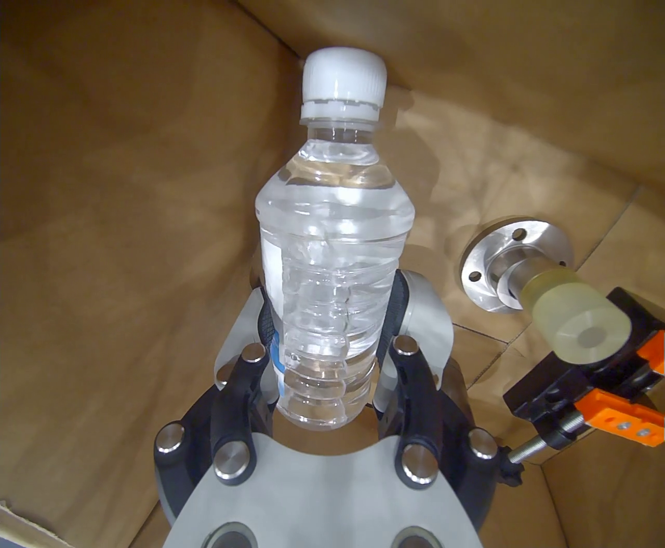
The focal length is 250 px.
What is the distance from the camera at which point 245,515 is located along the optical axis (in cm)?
6.5

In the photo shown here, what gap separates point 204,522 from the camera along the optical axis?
64 mm

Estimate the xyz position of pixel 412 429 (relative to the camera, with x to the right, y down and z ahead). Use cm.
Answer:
(2.6, 4.6, 7.6)

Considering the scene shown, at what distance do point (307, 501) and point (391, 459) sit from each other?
0.026m

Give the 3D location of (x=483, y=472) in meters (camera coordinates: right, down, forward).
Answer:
(0.047, 0.058, 0.073)

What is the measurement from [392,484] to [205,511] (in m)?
0.050

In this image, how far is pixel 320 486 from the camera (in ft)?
0.225

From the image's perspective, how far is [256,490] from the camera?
0.068 meters

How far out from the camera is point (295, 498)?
67 millimetres

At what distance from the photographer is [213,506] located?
6.6 centimetres

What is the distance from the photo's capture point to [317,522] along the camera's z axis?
64 mm

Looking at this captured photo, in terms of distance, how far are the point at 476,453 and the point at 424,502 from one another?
0.071 ft

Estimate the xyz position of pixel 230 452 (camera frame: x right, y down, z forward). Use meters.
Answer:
(-0.027, 0.049, 0.071)

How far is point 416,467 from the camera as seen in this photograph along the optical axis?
0.069 m

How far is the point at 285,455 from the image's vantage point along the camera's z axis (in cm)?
7.4

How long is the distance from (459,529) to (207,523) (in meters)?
0.066
